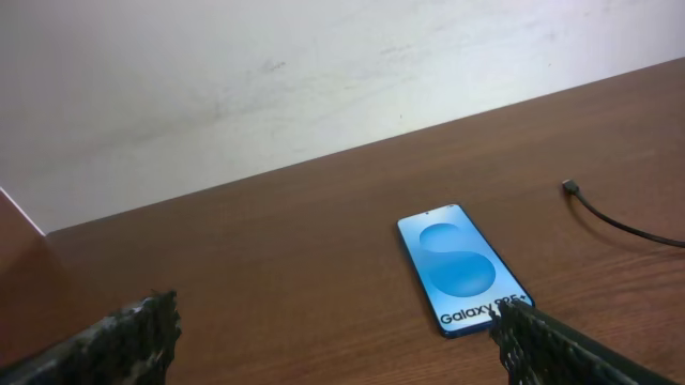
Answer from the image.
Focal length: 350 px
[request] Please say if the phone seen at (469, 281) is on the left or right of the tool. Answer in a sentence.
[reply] To reach the phone seen at (469, 281), the hand has to go right.
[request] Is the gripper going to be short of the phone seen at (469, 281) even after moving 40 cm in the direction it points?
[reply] No.
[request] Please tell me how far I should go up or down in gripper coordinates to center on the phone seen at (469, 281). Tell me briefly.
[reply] Move 13.0 cm down.
